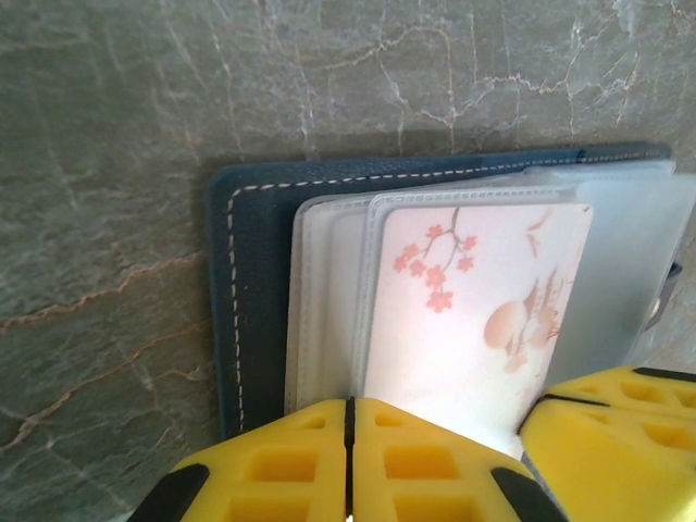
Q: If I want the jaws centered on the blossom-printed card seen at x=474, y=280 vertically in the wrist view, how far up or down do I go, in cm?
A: 2.8 centimetres up
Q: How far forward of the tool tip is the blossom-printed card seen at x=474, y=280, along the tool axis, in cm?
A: 1.3 centimetres
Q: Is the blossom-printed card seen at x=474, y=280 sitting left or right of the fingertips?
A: Right
